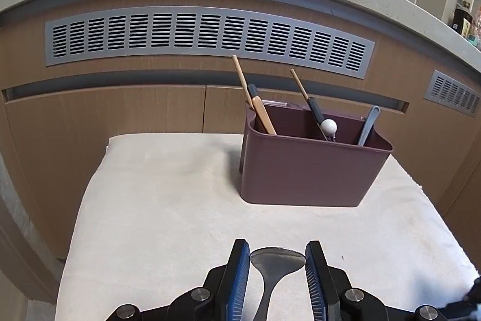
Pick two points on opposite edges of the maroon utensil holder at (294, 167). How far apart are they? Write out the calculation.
True size: about 10.7 cm
Opposite edges: (313, 205), (317, 125)
Apparent size = sqrt((317 - 313)^2 + (205 - 125)^2) = 80 px
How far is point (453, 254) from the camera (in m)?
0.301
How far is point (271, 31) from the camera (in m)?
0.350
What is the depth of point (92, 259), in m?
0.202
